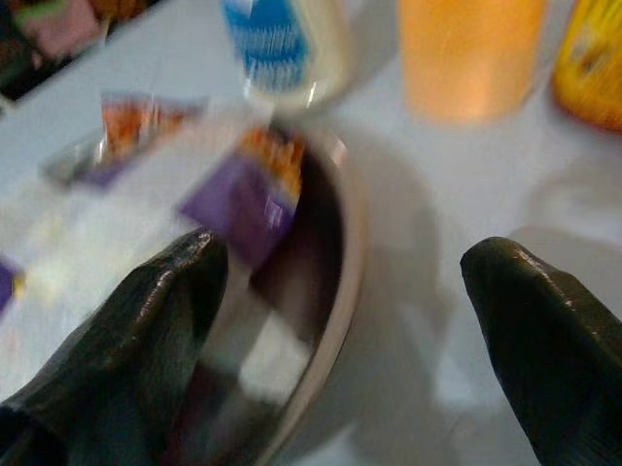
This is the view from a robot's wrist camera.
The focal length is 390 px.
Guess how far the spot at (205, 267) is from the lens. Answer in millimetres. 87 mm
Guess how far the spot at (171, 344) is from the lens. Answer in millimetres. 71 mm
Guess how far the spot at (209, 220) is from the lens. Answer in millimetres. 110 mm
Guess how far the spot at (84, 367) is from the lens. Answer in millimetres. 56 mm
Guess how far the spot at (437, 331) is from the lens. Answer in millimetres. 109 mm
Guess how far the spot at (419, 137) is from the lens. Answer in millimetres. 167 mm
